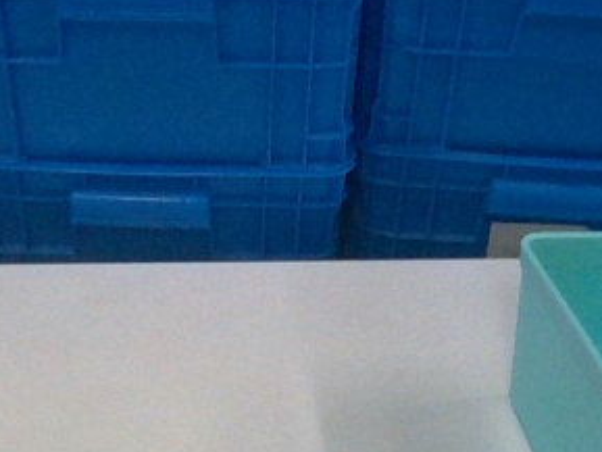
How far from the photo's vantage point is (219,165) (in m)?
0.622

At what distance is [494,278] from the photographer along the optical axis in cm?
59.9

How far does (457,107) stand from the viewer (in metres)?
0.649

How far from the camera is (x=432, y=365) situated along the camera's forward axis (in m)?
0.507

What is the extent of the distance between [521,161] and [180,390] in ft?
1.095

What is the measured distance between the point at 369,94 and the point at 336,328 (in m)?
0.207

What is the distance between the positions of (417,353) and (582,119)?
0.825ft

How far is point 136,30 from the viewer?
565mm

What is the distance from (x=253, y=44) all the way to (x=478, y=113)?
18.6cm

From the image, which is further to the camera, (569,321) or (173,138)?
(173,138)

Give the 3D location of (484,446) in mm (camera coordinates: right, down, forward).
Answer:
(96, 117, 449)

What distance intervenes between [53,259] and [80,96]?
0.461 feet

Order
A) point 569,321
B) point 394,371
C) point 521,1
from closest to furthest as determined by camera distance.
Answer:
point 569,321 → point 394,371 → point 521,1

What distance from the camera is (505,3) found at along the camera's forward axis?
1.994ft

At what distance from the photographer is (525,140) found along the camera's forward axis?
2.171 ft

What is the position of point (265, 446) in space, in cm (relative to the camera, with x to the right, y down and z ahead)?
(-1.9, 11.7, 44.2)

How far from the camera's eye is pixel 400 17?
2.018 ft

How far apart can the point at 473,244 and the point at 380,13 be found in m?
0.205

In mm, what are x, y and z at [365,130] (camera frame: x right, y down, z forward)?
(50, -74, 666)

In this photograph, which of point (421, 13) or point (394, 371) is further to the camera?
point (421, 13)

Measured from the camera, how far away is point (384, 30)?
2.042ft

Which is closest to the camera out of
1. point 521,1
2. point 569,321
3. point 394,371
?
point 569,321

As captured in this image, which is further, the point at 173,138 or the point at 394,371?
the point at 173,138
